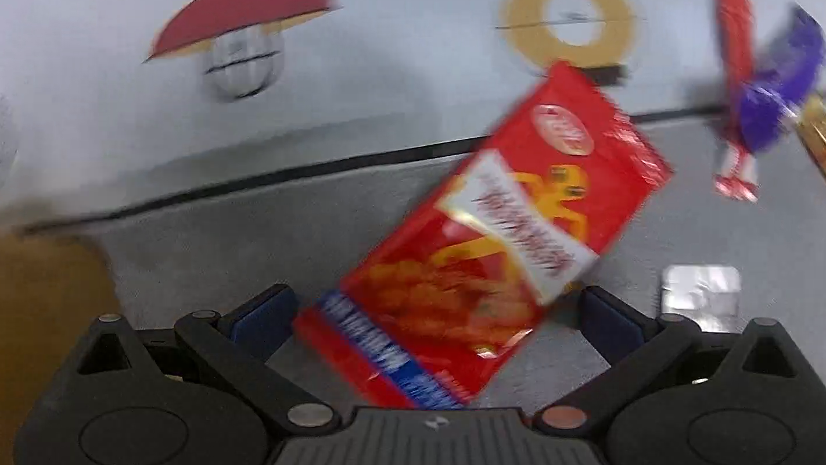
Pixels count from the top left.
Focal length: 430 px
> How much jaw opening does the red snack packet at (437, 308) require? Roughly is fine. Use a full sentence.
For the red snack packet at (437, 308), the width is 6 cm.
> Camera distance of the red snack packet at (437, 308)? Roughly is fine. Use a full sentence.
The estimated depth of the red snack packet at (437, 308) from the camera is 14 cm.
